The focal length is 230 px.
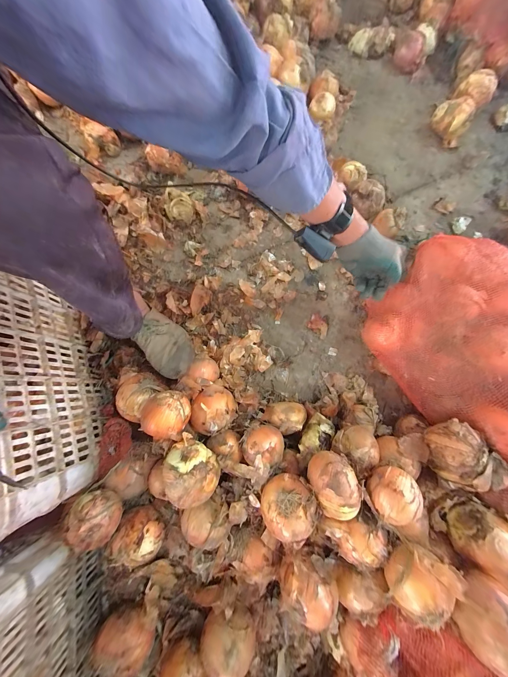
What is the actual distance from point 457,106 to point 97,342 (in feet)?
3.75

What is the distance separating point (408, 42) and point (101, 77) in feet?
3.64

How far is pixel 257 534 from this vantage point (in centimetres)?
44.5

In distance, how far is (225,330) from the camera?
24.12 inches

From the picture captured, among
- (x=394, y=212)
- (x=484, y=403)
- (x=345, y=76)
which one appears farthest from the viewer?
(x=345, y=76)

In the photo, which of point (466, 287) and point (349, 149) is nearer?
point (466, 287)

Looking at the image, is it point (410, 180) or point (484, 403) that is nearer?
point (484, 403)

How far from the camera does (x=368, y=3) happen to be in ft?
2.73

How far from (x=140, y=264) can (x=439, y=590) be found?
0.87m

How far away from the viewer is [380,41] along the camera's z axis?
0.75 metres

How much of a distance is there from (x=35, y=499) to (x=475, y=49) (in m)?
1.49

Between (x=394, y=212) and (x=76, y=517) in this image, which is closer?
(x=76, y=517)

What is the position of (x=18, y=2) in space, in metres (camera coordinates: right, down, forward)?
(-0.111, -0.159, 0.110)

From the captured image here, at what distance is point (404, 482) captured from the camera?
1.237 feet

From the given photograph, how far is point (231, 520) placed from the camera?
0.45 metres

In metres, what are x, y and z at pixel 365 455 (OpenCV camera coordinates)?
(0.202, 0.213, 0.423)

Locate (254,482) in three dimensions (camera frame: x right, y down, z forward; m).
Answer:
(0.001, 0.273, 0.441)

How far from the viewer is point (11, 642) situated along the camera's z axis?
0.34 meters

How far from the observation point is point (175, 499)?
39.2 cm

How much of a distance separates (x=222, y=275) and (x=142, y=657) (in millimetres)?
842

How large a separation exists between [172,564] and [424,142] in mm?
1329

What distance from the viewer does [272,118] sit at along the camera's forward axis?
250 millimetres

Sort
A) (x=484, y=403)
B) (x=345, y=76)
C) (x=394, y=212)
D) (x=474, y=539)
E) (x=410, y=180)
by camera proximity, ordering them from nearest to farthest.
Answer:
(x=474, y=539) < (x=484, y=403) < (x=394, y=212) < (x=410, y=180) < (x=345, y=76)
